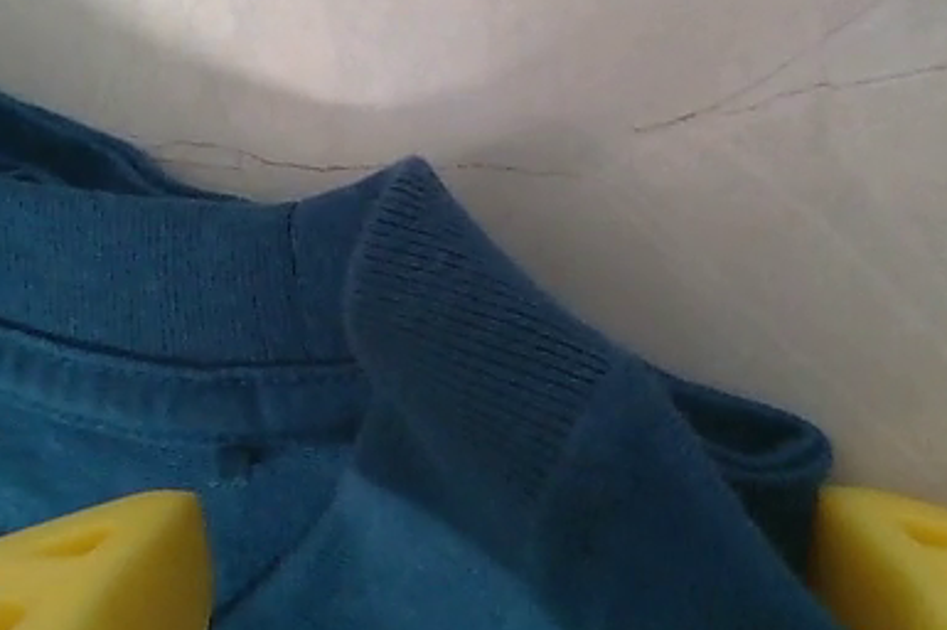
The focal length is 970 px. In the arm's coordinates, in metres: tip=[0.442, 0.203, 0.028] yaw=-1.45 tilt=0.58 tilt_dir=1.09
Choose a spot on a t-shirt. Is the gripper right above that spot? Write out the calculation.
T-shirt: at (505, 542)
Going straight down, the gripper lands at: (500, 540)
Gap right in the picture ≈ 0.006 m
Gap up in the picture ≈ 0.007 m
Picture right, in the arm's axes = (cos(yaw), sin(yaw)) = (cos(-1.45), sin(-1.45)) = (0.121, -0.993)
Picture up, in the arm's axes = (-sin(yaw), cos(yaw)) = (0.993, 0.121)
Move = gap right × picture right + gap up × picture up = 0.006 × (0.121, -0.993) + 0.007 × (0.993, 0.121) = (0.008, -0.005) m
Target = tip + move = (0.442, 0.203) + (0.008, -0.005) = (0.450, 0.198) m
Length of the move = √(0.008² + (-0.005)²) = 0.009 m
Lined up (within 0.02 m)? 0.009 < 0.02, so yes
